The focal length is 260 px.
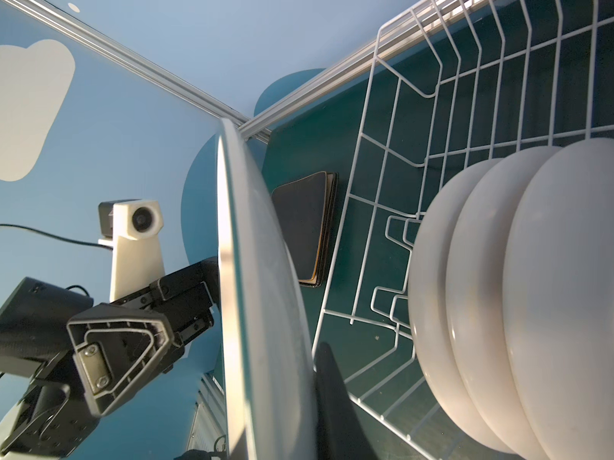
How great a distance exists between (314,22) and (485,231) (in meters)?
0.469

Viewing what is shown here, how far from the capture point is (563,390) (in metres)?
0.136

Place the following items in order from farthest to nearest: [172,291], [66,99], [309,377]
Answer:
[66,99]
[172,291]
[309,377]

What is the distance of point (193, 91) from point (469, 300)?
0.819m

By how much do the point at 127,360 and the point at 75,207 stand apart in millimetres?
605

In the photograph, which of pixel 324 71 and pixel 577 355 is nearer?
pixel 577 355

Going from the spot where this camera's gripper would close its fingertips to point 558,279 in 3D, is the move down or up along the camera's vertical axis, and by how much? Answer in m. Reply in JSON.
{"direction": "up", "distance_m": 0.020}

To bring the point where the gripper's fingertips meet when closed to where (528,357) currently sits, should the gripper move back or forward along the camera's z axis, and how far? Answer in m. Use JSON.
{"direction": "forward", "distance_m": 0.040}

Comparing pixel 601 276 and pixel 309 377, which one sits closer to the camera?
pixel 309 377

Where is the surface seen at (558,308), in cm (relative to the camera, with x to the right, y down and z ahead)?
(12.4, 3.6, 13.6)

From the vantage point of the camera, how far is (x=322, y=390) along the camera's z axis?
67 millimetres

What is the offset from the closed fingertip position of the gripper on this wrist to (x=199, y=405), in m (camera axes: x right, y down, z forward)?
(-0.307, 0.428, 0.669)

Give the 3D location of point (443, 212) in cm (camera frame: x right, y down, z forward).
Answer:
(9.3, -1.2, 18.1)

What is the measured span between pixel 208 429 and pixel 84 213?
0.603m

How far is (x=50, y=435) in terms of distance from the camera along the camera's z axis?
9.86 inches

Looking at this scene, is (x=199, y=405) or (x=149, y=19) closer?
(x=149, y=19)

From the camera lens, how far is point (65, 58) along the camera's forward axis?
556 millimetres

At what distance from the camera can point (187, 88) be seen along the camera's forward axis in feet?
2.316

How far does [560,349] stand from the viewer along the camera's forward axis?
0.444ft

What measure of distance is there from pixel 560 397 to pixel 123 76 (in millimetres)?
903

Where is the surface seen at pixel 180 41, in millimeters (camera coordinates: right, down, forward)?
(-292, -409, 552)

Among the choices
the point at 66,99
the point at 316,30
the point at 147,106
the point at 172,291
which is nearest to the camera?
the point at 172,291

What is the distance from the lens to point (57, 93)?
55.2 centimetres

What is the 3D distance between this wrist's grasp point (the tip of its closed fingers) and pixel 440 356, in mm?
119

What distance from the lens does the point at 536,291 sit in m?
0.138

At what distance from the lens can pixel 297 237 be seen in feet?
1.746

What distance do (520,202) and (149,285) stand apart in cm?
28.4
